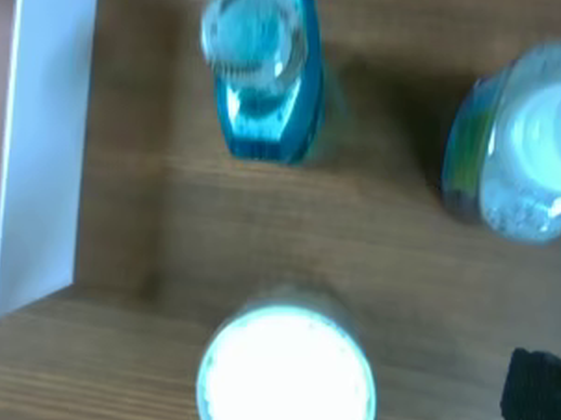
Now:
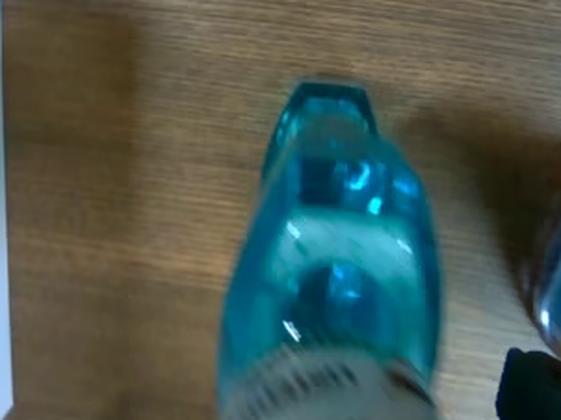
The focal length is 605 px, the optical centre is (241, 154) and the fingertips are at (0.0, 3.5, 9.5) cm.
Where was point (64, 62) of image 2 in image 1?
[129, 37]
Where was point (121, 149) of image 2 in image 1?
[164, 91]
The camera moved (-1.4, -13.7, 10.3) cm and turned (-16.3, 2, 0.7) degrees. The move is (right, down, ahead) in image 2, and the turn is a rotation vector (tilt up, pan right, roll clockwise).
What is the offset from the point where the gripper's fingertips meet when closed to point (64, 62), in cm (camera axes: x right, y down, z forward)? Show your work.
Same point in image 1: (129, 37)
Lens distortion: small
Corrected for the turn = (129, 37) rotated by (16.3, -2, -0.7) degrees = (91, -158)
Disparity in y = -158 − 62 = -220 px
Pixels from centre = -158 − 154 = -312 px
Depth = (focal length × move down − pixels from centre × move ahead) ÷ disparity = (605 × (-13.7) − (-312) × 10.3) ÷ (-220) = (-8288.5 − (-3213.6)) ÷ (-220) = -5074.9 ÷ (-220) = 23.1 cm
Right of the camera = (x − centre x) × depth ÷ focal length = (64 − 241) × 23.1 ÷ 605 = -6.8 cm
Down from the camera = (y − centre y) × depth ÷ focal length = (62 − 154) × 23.1 ÷ 605 = -3.5 cm
From the fingertips = (right, down, depth) − fingertips = (-6.8, -3.5, 23.1) − (0.0, 3.5, 9.5) = (-6.8, -7.0, 13.6) cm
Would the fingertips close on that exact spot? no
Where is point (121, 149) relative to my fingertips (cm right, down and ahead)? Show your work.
Same point in image 1: (164, 91)
Lens distortion: small
Corrected for the turn = (164, 91) rotated by (16.3, -2, -0.7) degrees = (134, -93)
Disparity in y = -93 − 149 = -242 px
Pixels from centre = -93 − 154 = -247 px
Depth = (focal length × move down − pixels from centre × move ahead) ÷ disparity = (605 × (-13.7) − (-247) × 10.3) ÷ (-242) = (-8288.5 − (-2544.1)) ÷ (-242) = -5744.4 ÷ (-242) = 23.7 cm
Right of the camera = (x − centre x) × depth ÷ focal length = (121 − 241) × 23.7 ÷ 605 = -4.7 cm
Down from the camera = (y − centre y) × depth ÷ focal length = (149 − 154) × 23.7 ÷ 605 = -0.2 cm
From the fingertips = (right, down, depth) − fingertips = (-4.7, -0.2, 23.7) − (0.0, 3.5, 9.5) = (-4.7, -3.7, 14.2) cm
Would the fingertips close on that exact spot? no
